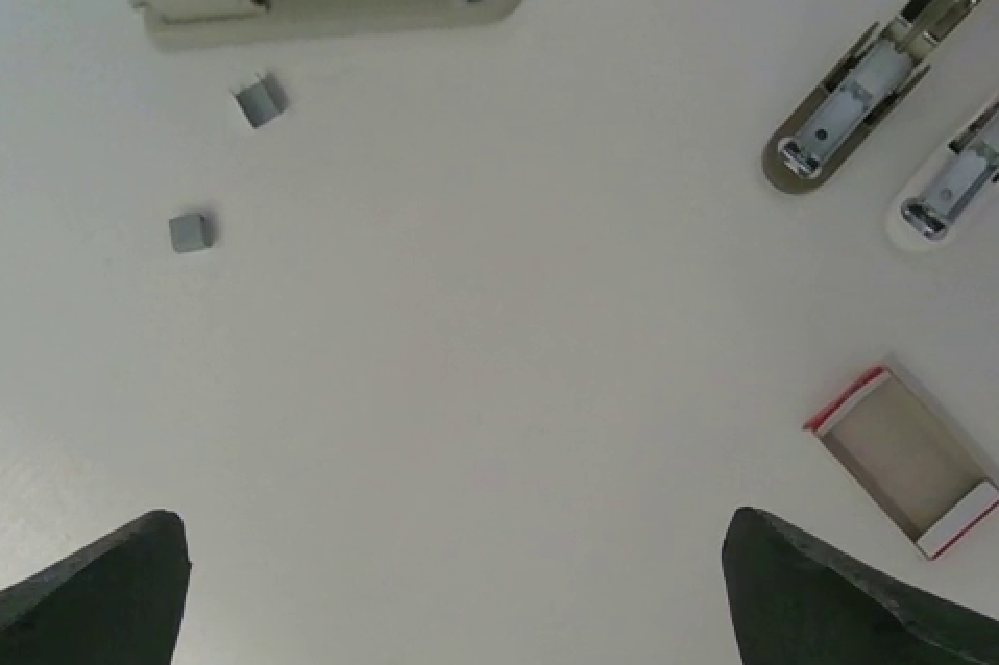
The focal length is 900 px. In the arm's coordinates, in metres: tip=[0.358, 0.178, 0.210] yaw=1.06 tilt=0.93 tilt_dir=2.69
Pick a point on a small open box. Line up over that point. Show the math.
Small open box: pixel (904, 459)
Going straight down, the gripper lands at: (498, 488)
Error right in the picture ~ 0.154 m
Error up in the picture ~ 0.011 m
Picture right, in the arm's axes = (cos(yaw), sin(yaw)) = (cos(1.06), sin(1.06)) = (0.489, 0.872)
Picture up, in the arm's axes = (-sin(yaw), cos(yaw)) = (-0.872, 0.489)
Move = error right * picture right + error up * picture up = 0.154 * (0.489, 0.872) + 0.011 * (-0.872, 0.489) = (0.066, 0.140) m
New position = tip + move = (0.358, 0.178) + (0.066, 0.140) = (0.424, 0.318) m
Distance to move = sqrt(0.066**2 + 0.140**2) = 0.155 m
Lined up to begin with (within 0.02 m)? 0.155 >= 0.02, so no
